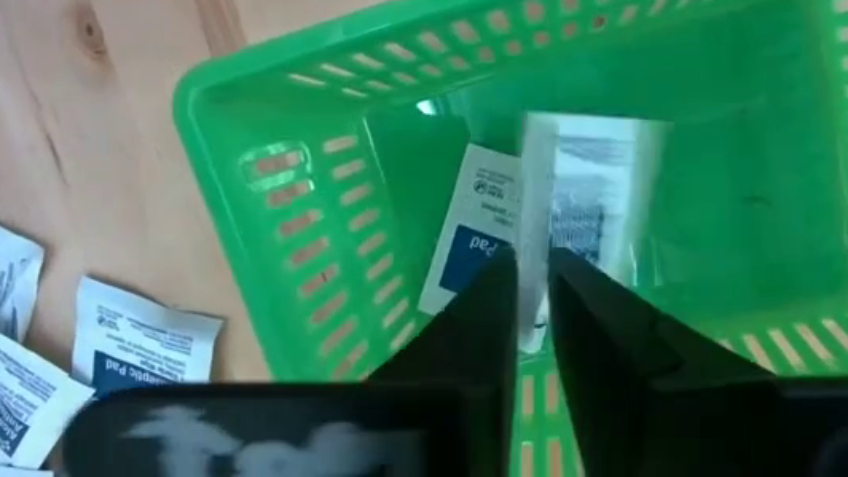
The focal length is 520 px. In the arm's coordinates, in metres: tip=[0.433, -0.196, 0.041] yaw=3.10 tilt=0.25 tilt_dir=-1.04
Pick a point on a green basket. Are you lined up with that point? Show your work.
Green basket: at (305, 78)
Spot straight below the gripper: (548, 229)
Error right in the picture ≈ -0.049 m
Error up in the picture ≈ 0.041 m
Picture right, in the arm's axes = (cos(yaw), sin(yaw)) = (cos(3.10), sin(3.10)) = (-0.999, 0.042)
Picture up, in the arm's axes = (-sin(yaw), cos(yaw)) = (-0.042, -0.999)
Move = error right × picture right + error up × picture up = -0.049 × (-0.999, 0.042) + 0.041 × (-0.042, -0.999) = (0.047, -0.043) m
Goal = tip + move = (0.433, -0.196) + (0.047, -0.043) = (0.480, -0.239) m
Length of the move = √(0.047² + (-0.043)²) = 0.064 m
Lined up (within 0.02 m)? 0.064 ≥ 0.02, so no
